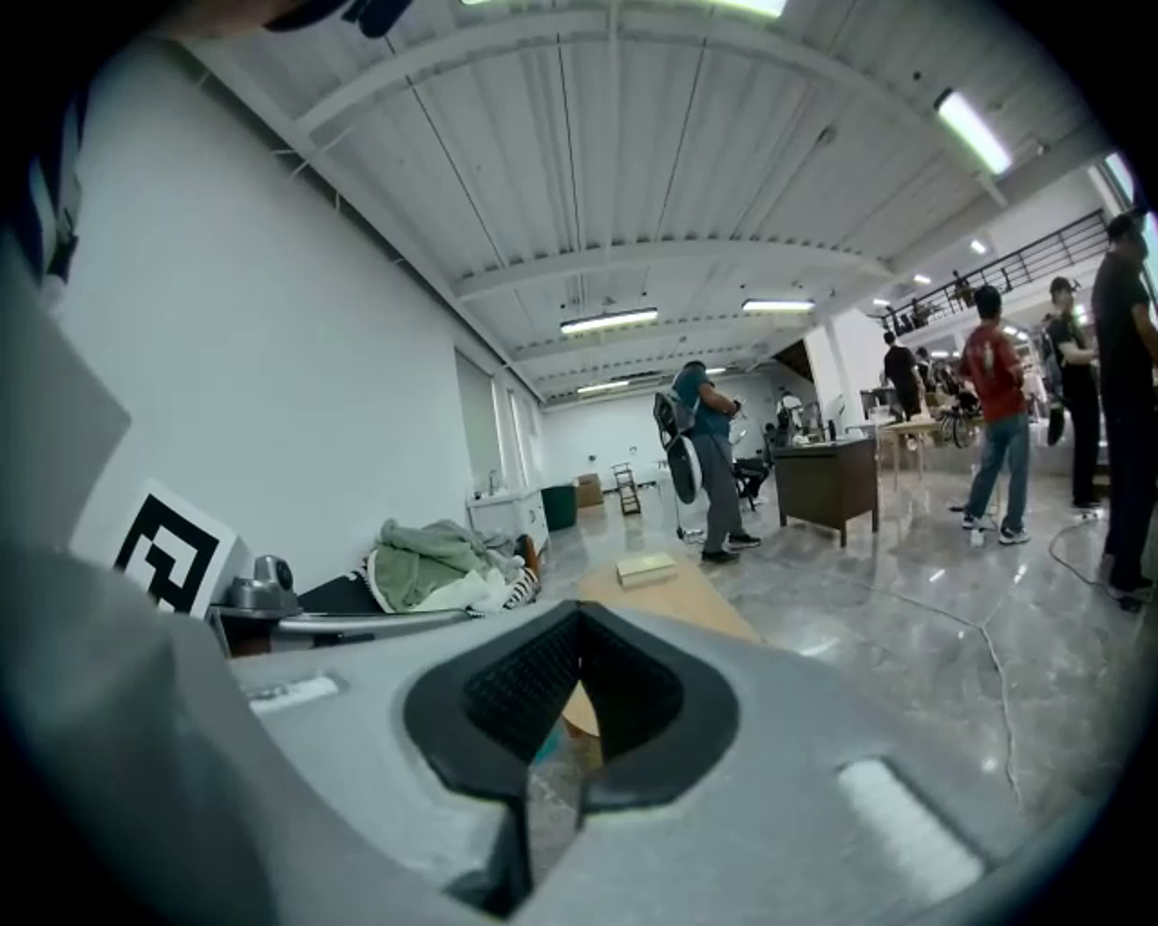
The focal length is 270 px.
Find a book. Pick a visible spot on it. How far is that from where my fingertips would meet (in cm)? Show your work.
Where the fingertips would meet: pixel (564, 595), depth ≈ 10.7 cm
Book: pixel (641, 570), depth ≈ 97.0 cm
Forward = object depth - fingertip depth = 97.0 - 10.7 = 86.3 cm
Right of the fingertips ≈ 22.8 cm
Down from the fingertips ≈ 33.3 cm
Straight-line distance = √(forward² + right² + down²) = √(86.3² + 22.8² + 33.3²) = 95.3 cm
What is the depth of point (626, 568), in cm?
101.2
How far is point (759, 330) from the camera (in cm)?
387.0
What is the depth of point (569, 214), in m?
1.642
